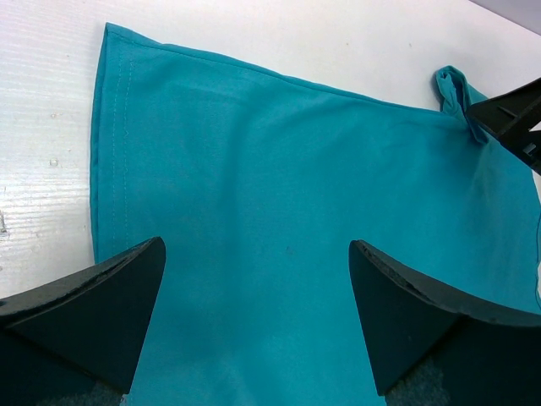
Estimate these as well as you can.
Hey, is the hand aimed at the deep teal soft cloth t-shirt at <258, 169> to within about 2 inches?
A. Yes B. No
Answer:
B
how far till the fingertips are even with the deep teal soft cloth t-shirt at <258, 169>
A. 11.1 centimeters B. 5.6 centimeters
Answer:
A
